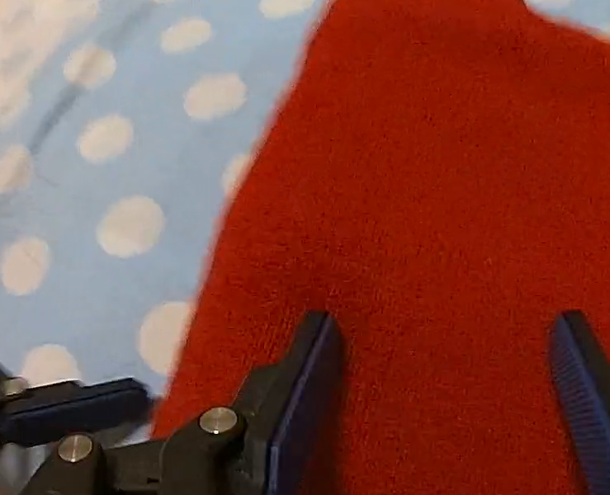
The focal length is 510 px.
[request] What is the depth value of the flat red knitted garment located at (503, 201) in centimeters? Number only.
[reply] 13.3
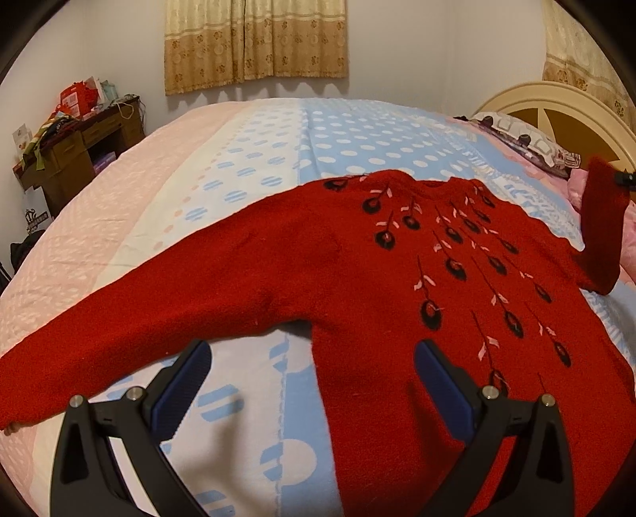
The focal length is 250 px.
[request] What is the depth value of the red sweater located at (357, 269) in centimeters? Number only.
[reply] 19.9
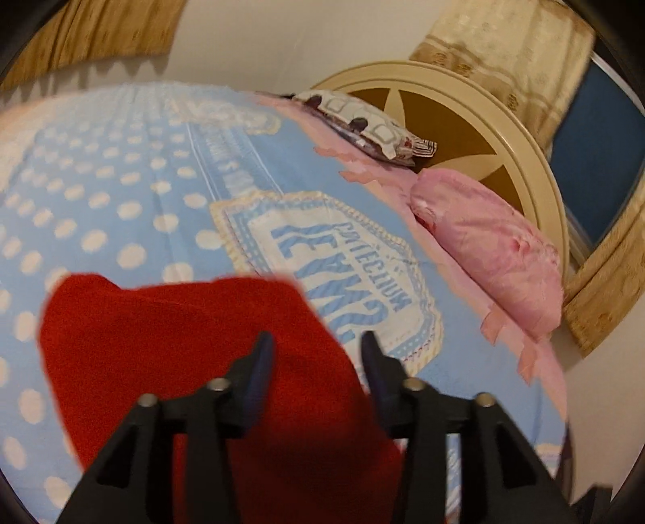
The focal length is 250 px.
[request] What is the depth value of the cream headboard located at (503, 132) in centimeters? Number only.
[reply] 63.1
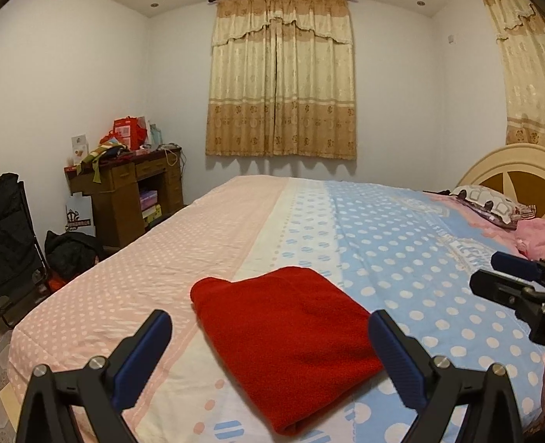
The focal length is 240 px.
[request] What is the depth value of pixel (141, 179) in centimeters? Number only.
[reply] 179.7
